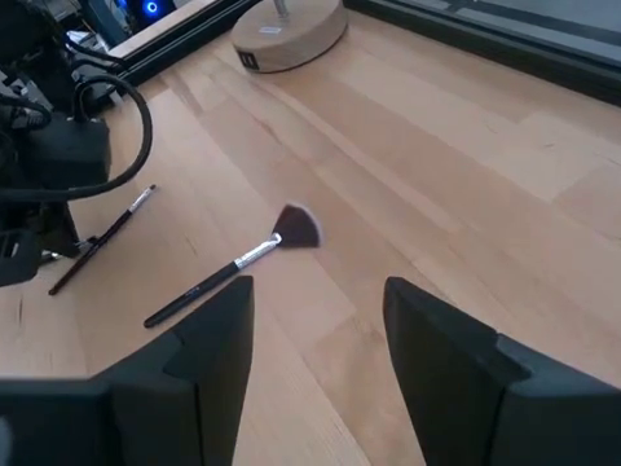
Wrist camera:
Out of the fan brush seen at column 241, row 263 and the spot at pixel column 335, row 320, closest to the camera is the spot at pixel column 335, row 320.
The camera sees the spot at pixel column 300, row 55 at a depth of 476 millimeters.
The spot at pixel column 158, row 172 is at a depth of 436 millimeters.
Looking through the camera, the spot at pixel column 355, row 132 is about 386 millimeters away.
